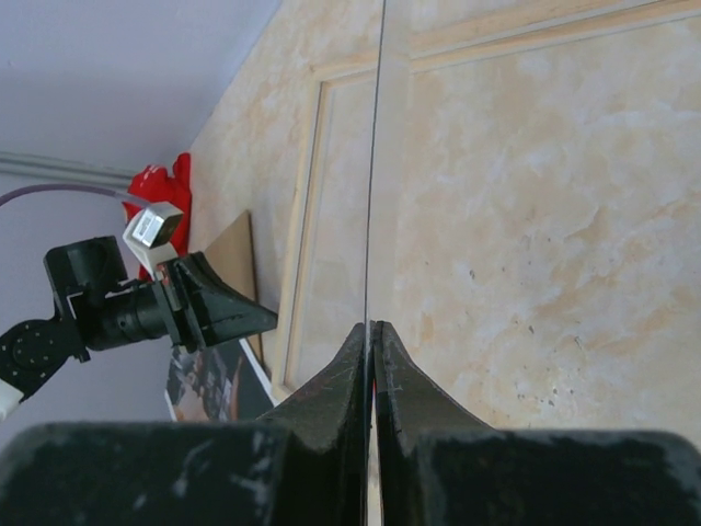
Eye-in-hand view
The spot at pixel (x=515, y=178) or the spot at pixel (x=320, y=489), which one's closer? spot at pixel (x=320, y=489)
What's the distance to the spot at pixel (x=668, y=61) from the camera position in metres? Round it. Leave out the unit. 0.21
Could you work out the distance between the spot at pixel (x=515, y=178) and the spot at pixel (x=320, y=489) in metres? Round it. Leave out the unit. 0.27
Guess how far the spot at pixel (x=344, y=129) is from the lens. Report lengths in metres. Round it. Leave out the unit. 0.45
